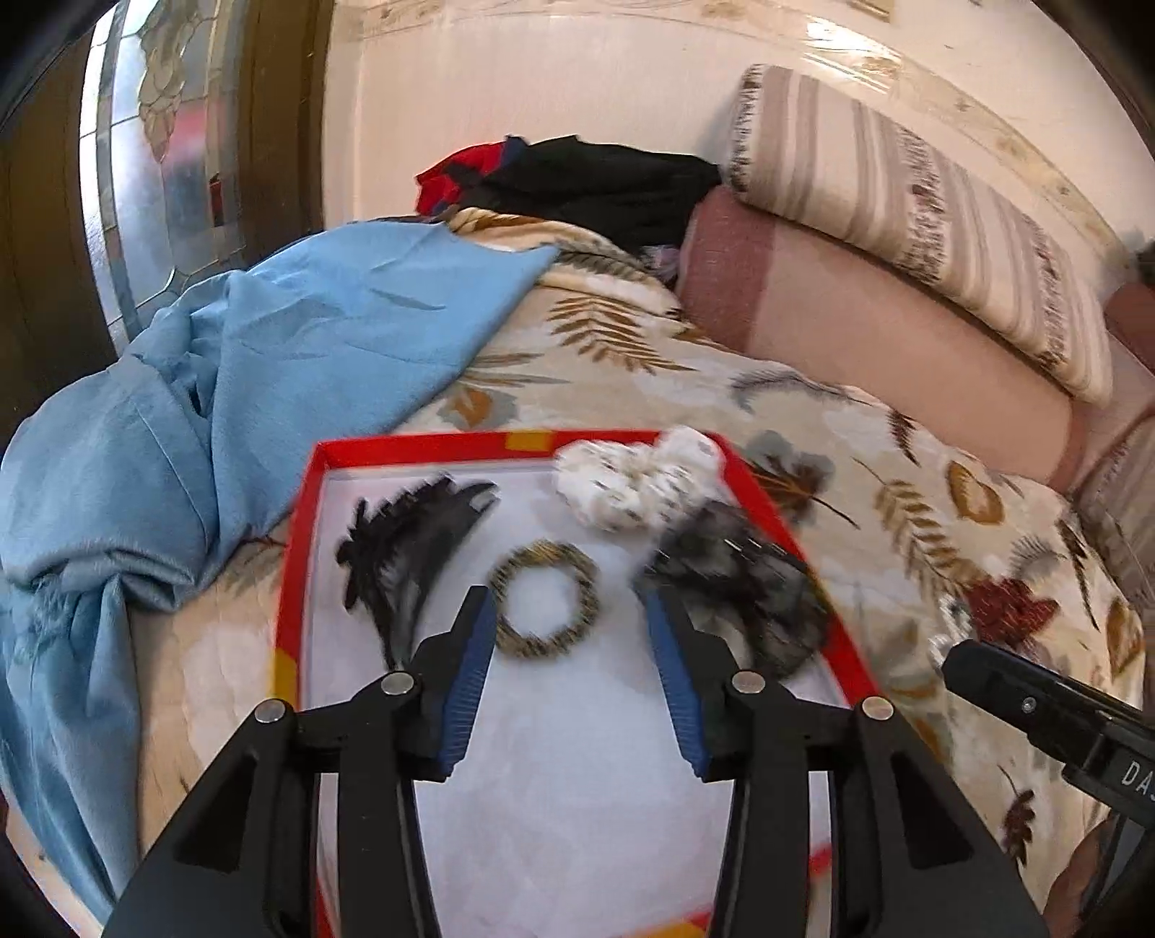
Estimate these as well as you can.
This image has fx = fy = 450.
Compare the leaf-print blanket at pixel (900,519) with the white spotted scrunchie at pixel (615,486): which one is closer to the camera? the white spotted scrunchie
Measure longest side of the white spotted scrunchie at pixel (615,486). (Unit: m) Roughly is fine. 0.09 m
